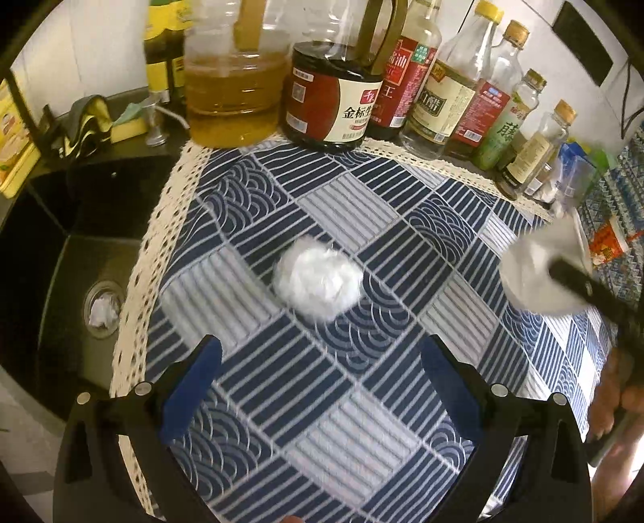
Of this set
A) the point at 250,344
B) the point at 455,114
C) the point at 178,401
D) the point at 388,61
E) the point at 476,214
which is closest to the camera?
the point at 178,401

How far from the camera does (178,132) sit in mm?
237

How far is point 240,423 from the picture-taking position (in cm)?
13.5

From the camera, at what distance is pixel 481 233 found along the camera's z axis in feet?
0.837

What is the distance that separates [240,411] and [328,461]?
0.228ft

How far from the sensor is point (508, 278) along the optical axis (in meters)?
0.157

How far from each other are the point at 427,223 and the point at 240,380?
225mm

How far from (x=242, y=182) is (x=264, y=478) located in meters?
0.245

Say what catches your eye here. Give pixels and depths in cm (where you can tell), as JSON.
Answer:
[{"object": "sink", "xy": [60, 281]}, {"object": "wad", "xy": [317, 283], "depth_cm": 14.8}]

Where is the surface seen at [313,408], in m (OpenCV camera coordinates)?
(-0.007, 0.094, 0.150)

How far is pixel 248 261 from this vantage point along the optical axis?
18.7 centimetres

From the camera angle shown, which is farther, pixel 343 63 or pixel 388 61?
pixel 388 61

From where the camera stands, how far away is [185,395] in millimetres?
72

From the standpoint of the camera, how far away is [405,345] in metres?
0.181

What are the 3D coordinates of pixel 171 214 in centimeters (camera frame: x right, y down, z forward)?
(-13.6, -4.9, 18.9)

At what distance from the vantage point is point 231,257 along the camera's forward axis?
185mm

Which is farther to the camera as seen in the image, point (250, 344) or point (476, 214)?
point (476, 214)

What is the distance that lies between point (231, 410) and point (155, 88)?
352 millimetres
